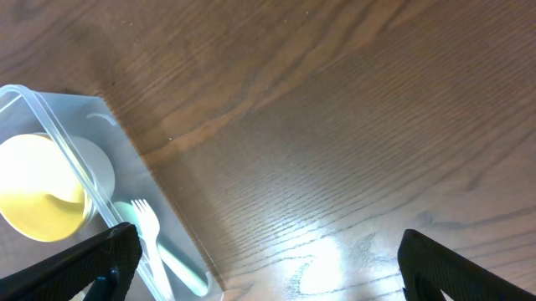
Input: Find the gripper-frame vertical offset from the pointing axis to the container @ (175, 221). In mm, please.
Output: Shift 151 mm down.
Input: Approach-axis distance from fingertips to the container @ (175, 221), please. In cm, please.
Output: I'd say 19.7 cm.
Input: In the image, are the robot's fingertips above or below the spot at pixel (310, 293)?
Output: The robot's fingertips appear above the spot at pixel (310, 293) in the image.
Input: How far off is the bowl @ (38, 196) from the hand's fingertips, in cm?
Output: Close to 34.4 cm.
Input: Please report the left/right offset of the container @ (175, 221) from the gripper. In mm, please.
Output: Approximately 114 mm to the left.
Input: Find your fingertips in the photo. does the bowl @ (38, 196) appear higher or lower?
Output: In the photo, the bowl @ (38, 196) appears higher than the fingertips.
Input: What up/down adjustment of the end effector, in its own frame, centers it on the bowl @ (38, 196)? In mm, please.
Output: It's 110 mm down in the gripper's frame.
